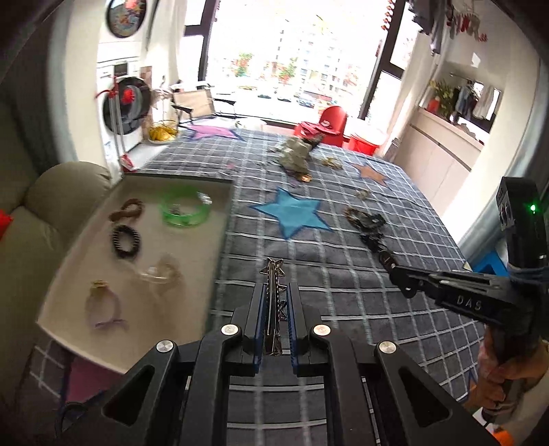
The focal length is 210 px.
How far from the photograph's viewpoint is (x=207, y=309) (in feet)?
0.57

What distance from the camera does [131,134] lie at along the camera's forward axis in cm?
142.7

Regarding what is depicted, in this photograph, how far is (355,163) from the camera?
0.58 metres

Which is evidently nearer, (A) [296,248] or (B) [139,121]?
(A) [296,248]

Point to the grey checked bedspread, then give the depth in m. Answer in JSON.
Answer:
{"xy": [343, 292], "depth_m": 0.256}

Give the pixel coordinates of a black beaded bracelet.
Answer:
[126,237]

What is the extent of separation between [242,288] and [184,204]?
16.7 cm

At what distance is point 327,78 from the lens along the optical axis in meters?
1.70

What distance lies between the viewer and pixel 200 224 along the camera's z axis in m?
0.29

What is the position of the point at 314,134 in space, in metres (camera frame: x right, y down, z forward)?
(0.309, -0.816, 1.574)

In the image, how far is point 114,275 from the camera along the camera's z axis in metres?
0.20

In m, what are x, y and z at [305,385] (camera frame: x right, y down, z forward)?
(0.028, 0.147, 0.168)

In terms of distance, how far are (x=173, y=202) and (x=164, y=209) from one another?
2.8 centimetres

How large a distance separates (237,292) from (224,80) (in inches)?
89.83

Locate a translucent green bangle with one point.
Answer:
[184,210]

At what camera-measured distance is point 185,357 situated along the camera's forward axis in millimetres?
65

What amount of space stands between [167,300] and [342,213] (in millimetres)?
316

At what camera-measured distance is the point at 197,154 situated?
44.5 cm

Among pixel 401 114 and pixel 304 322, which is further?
pixel 401 114
